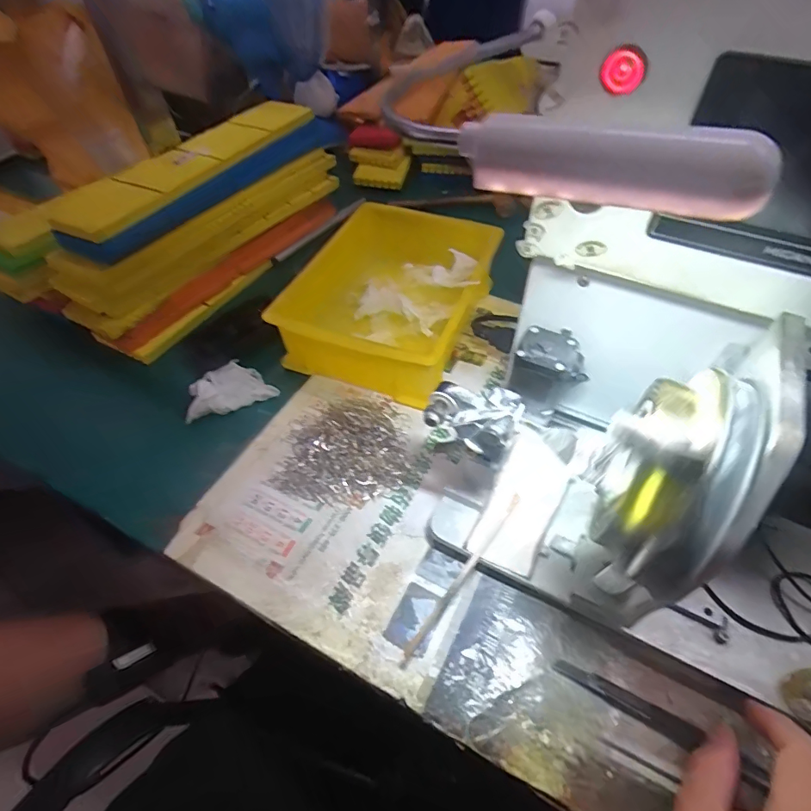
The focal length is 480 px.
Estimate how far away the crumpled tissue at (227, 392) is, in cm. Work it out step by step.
Edge pixels: (186, 422), (279, 390)
Physical size ≈ 10.0 cm
Size in the image = √((279 − 186)² + (422 − 390)²) = 98 px
Depth = focal length × physical size / size in the image = 480 × 10.0 / 98 = 49.0 cm
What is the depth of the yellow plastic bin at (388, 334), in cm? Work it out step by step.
Edge pixels: (268, 306), (449, 360)
Physical size ≈ 20.6 cm
Size in the image = √((449 − 268)² + (360 − 306)²) = 189 px
Depth = focal length × physical size / size in the image = 480 × 20.6 / 189 = 52.3 cm
